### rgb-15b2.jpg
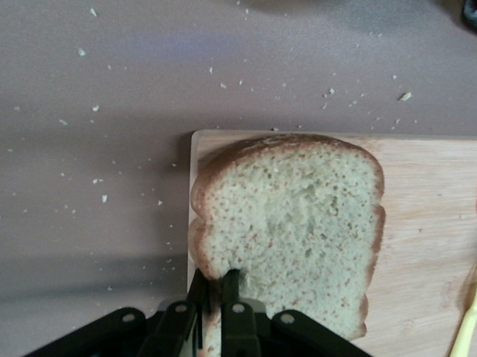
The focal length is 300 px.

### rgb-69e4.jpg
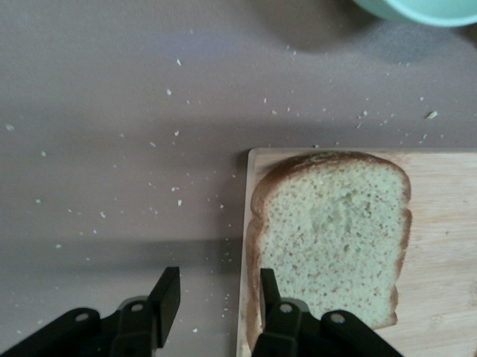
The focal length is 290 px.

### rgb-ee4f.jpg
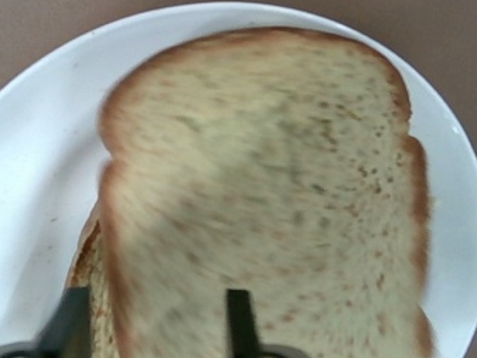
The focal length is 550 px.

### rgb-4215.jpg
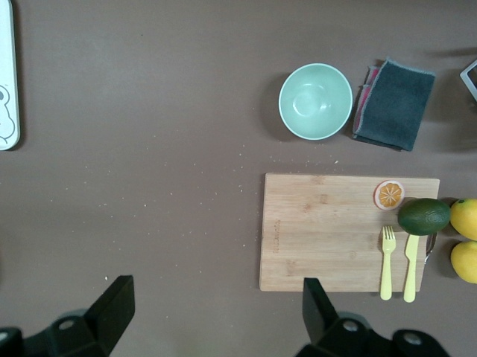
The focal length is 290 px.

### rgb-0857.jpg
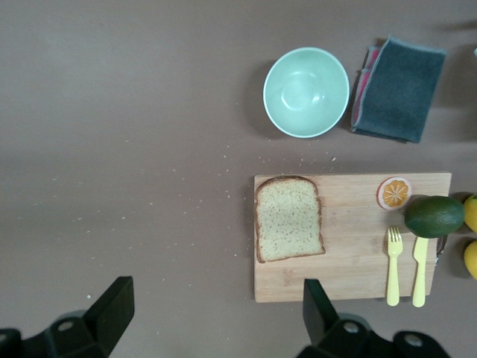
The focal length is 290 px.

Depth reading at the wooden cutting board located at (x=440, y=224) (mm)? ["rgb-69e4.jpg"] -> 218
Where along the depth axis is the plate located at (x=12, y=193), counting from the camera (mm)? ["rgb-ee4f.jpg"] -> 195
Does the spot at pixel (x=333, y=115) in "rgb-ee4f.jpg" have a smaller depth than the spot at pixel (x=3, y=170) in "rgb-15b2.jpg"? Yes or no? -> No
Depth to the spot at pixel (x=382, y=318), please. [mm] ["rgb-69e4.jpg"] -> 214
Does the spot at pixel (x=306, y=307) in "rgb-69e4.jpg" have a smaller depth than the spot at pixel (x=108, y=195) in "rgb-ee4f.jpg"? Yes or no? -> Yes
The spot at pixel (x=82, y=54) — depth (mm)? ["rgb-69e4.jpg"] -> 149
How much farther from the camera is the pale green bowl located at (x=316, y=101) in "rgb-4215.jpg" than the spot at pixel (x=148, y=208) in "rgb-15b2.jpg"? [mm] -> 339
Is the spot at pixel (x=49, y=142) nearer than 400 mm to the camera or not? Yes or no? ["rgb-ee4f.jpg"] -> Yes
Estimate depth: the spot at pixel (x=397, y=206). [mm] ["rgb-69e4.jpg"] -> 183
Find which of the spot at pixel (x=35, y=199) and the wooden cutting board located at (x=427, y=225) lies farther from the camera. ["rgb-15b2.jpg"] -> wooden cutting board located at (x=427, y=225)
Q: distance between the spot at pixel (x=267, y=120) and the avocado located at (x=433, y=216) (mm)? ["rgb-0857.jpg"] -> 290
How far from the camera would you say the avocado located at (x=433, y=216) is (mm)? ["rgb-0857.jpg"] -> 429
